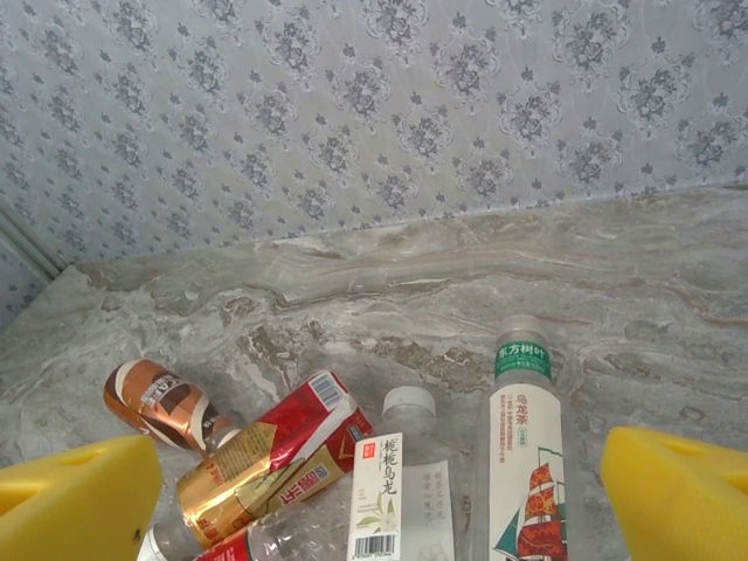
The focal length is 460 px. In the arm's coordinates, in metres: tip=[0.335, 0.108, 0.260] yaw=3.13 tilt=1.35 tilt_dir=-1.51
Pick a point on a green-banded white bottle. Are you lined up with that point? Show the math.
Green-banded white bottle: at (521, 456)
Where the gripper would land, going straight down: below the image
Error right in the image ≈ 0.032 m
Error up in the image ≈ 0.090 m
Image right, in the arm's axes = (cos(yaw), sin(yaw)) = (cos(3.13), sin(3.13)) = (-1.000, 0.012)
Image up, in the arm's axes = (-sin(yaw), cos(yaw)) = (-0.012, -1.000)
Move = error right × image right + error up × image up = 0.032 × (-1.000, 0.012) + 0.090 × (-0.012, -1.000) = (-0.033, -0.090) m
Goal = tip + move = (0.335, 0.108) + (-0.033, -0.090) = (0.302, 0.018) m
Distance to move = √((-0.033)² + (-0.090)²) = 0.096 m
Lined up (within 0.02 m)? 0.096 ≥ 0.02, so no
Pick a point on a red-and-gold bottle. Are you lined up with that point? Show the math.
Red-and-gold bottle: at (275, 462)
Where the gripper would land, going straight down: below the image
Error right in the image ≈ -0.130 m
Error up in the image ≈ 0.117 m
Image right, in the arm's axes = (cos(yaw), sin(yaw)) = (cos(3.13), sin(3.13)) = (-1.000, 0.012)
Image up, in the arm's axes = (-sin(yaw), cos(yaw)) = (-0.012, -1.000)
Move = error right × image right + error up × image up = -0.130 × (-1.000, 0.012) + 0.117 × (-0.012, -1.000) = (0.129, -0.119) m
Goal = tip + move = (0.335, 0.108) + (0.129, -0.119) = (0.464, -0.011) m
Distance to move = √(0.129² + (-0.119)²) = 0.176 m
Lined up (within 0.02 m)? 0.176 ≥ 0.02, so no
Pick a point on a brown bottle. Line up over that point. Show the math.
Brown bottle: at (158, 403)
Where the gripper would land, going straight down: below the image
Error right in the image ≈ -0.258 m
Error up in the image ≈ 0.196 m
Image right, in the arm's axes = (cos(yaw), sin(yaw)) = (cos(3.13), sin(3.13)) = (-1.000, 0.012)
Image up, in the arm's axes = (-sin(yaw), cos(yaw)) = (-0.012, -1.000)
Move = error right × image right + error up × image up = -0.258 × (-1.000, 0.012) + 0.196 × (-0.012, -1.000) = (0.256, -0.199) m
Goal = tip + move = (0.335, 0.108) + (0.256, -0.199) = (0.591, -0.091) m
Distance to move = √(0.256² + (-0.199)²) = 0.324 m
Lined up before the move (within 0.02 m)? 0.324 ≥ 0.02, so no
